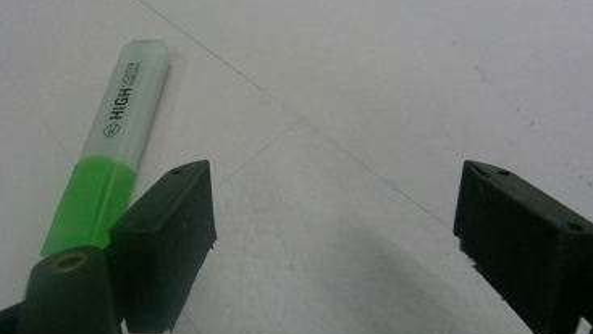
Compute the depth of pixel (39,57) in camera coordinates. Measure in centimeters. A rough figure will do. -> 21
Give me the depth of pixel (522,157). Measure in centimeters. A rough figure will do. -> 15
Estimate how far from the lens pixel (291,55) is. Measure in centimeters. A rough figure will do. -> 20
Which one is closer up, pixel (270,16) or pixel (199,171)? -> pixel (199,171)
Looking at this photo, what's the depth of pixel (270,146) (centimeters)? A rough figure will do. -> 17
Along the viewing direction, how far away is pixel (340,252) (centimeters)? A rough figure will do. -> 14
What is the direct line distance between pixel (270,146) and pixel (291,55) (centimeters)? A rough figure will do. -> 6
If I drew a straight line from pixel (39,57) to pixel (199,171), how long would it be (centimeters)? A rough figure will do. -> 19
